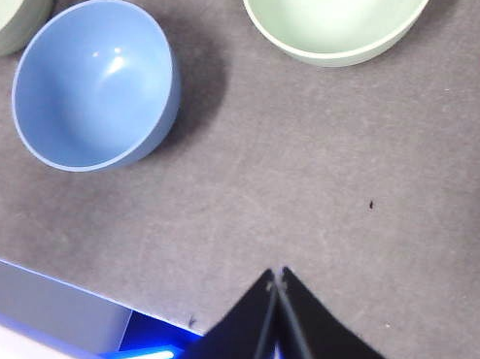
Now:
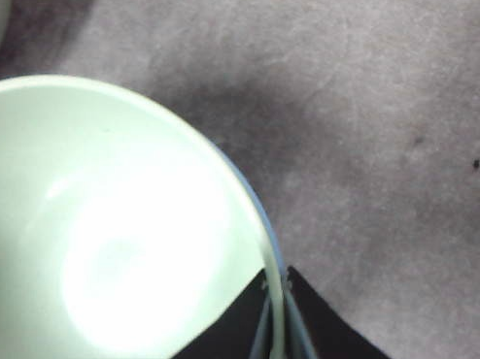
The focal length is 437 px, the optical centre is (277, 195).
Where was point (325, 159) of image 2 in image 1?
[212, 38]
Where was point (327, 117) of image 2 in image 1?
[212, 18]
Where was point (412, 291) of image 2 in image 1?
[260, 90]
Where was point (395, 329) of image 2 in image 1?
[254, 109]
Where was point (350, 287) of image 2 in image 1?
[230, 95]
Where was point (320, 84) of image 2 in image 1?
[207, 4]
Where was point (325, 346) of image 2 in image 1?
on the gripper
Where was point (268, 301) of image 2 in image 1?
on the gripper
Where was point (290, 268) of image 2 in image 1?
on the gripper
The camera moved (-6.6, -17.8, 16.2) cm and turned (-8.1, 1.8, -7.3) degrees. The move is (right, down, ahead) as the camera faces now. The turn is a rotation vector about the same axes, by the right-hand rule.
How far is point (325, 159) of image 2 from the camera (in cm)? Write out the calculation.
In image 1: (212, 38)
Lens distortion: small
Without the rotation = (212, 38) rotated by (8.1, -1.8, 7.3) degrees = (219, -45)
Shift in y = -45 - 159 = -204 px
Pixels from centre = -45 - 195 = -240 px
Depth = (focal length * move down - pixels from centre * move ahead) / shift = (437 * (-17.8) - (-240) * 16.2) / (-204) = (-7778.6 - (-3888)) / (-204) = -3890.6 / (-204) = 19.1 cm
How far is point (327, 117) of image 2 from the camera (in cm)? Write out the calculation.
In image 1: (212, 18)
Lens distortion: small
Without the rotation = (212, 18) rotated by (8.1, -1.8, 7.3) degrees = (222, -68)
Shift in y = -68 - 117 = -185 px
Pixels from centre = -68 - 195 = -263 px
Depth = (focal length * move down - pixels from centre * move ahead) / shift = (437 * (-17.8) - (-263) * 16.2) / (-185) = (-7778.6 - (-4260.6)) / (-185) = -3518 / (-185) = 19.0 cm
